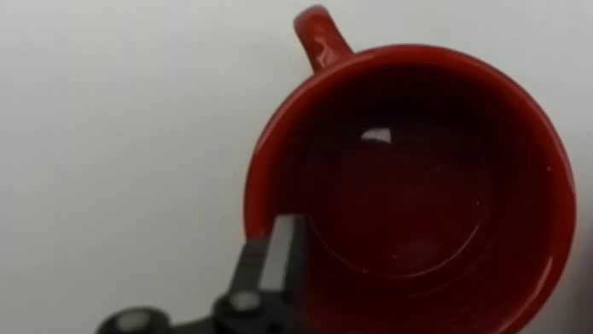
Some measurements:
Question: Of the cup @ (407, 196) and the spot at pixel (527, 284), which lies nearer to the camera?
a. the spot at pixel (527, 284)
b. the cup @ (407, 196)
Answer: a

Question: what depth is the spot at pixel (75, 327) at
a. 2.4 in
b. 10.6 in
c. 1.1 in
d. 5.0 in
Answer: b

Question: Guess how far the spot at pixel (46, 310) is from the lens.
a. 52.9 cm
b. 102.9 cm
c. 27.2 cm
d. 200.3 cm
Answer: c

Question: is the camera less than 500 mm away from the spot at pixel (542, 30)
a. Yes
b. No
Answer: a

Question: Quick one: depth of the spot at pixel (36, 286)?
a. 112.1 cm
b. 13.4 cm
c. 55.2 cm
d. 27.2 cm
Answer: d

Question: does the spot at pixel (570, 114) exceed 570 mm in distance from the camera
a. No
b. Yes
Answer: a

